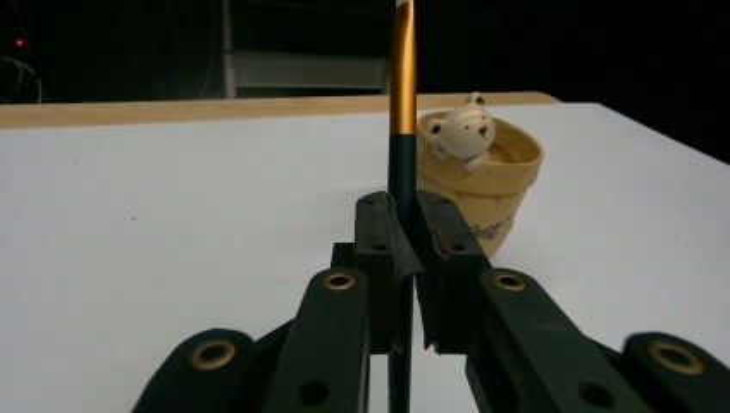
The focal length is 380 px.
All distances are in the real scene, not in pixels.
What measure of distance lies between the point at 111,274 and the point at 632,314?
0.30 metres

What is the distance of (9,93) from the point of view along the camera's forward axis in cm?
131.5

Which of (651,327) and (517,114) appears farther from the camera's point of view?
(517,114)

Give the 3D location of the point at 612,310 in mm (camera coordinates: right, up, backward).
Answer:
(151, -63, -227)

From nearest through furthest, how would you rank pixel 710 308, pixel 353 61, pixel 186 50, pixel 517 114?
pixel 710 308 → pixel 517 114 → pixel 186 50 → pixel 353 61

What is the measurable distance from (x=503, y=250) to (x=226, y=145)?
0.780 feet

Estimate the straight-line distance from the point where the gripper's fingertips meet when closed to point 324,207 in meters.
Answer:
0.16

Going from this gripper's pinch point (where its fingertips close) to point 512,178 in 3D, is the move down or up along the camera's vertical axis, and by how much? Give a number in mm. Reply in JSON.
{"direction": "up", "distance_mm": 23}

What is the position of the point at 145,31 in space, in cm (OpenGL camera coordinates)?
(-77.3, 61.7, -130.1)

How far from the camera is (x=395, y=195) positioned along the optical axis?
0.09 meters

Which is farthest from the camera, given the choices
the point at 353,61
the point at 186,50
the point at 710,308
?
the point at 353,61

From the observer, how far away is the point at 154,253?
0.21 m

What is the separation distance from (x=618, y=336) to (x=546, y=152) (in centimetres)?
24.3

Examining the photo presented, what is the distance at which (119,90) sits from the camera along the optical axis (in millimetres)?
1441

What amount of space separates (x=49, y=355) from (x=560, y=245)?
0.989 feet

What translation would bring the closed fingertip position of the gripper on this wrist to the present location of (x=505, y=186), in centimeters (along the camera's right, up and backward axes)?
(6.5, 1.9, -8.7)

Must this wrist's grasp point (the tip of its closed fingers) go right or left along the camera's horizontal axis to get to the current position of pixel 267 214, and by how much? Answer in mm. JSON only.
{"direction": "left", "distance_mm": 76}

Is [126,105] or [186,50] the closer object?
[126,105]

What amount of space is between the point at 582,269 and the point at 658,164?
0.27 m

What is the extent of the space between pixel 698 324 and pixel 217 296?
28.4 centimetres

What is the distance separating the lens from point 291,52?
5.373ft

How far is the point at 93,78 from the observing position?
143.1 centimetres

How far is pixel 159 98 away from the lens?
144.0 cm

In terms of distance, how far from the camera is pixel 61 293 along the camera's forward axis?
18.1cm

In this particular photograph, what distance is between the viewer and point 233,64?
155.6cm

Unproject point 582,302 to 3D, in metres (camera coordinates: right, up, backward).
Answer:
(0.134, -0.058, -0.229)
